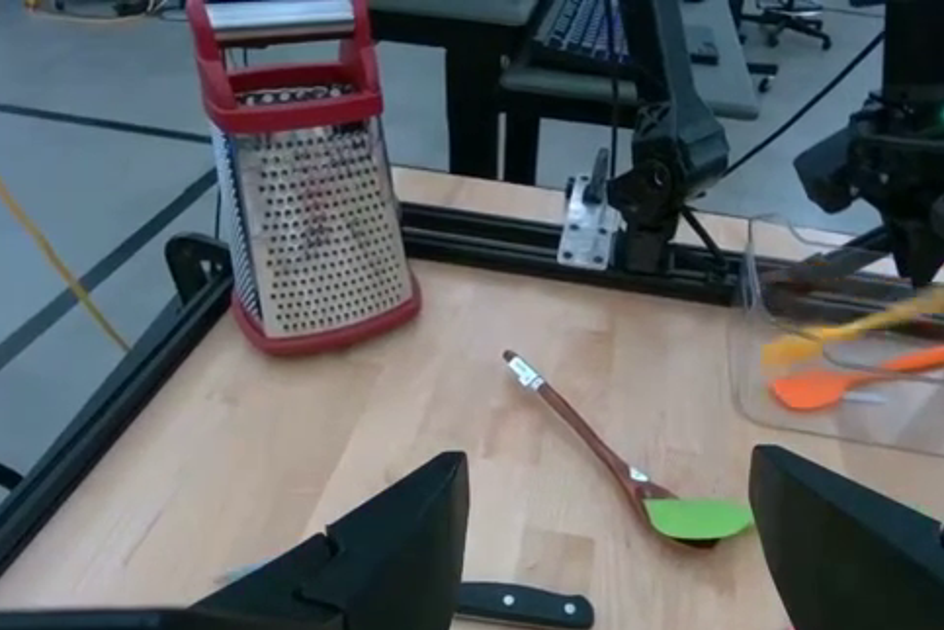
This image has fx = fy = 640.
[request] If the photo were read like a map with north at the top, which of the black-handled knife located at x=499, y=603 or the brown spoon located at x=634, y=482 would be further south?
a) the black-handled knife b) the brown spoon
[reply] a)
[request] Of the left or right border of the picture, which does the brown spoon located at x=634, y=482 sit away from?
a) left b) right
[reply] a)
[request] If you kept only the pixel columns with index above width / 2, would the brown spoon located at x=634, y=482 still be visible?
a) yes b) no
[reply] a)
